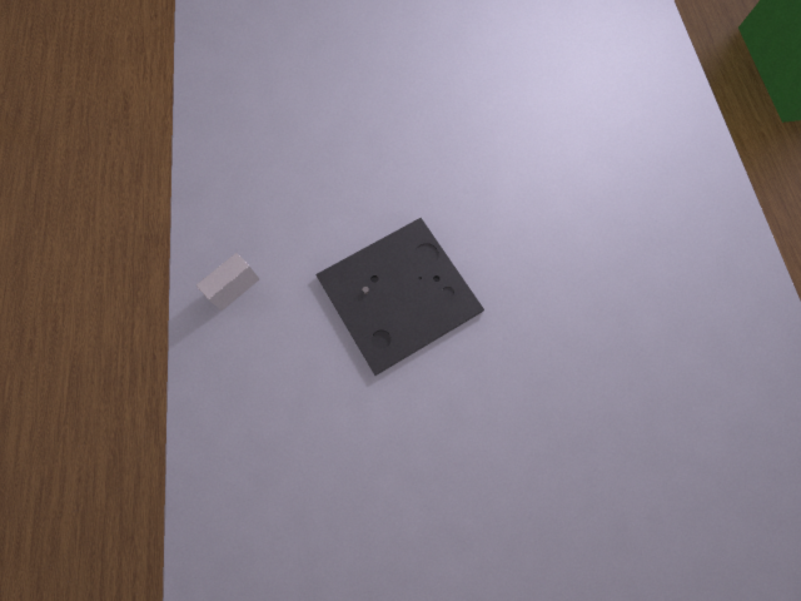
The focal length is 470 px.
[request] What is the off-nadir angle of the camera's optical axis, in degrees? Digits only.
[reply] 18
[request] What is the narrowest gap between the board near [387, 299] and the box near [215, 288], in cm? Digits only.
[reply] 8.0
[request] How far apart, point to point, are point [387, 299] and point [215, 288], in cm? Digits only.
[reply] 22.3
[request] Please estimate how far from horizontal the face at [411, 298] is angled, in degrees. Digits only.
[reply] 0
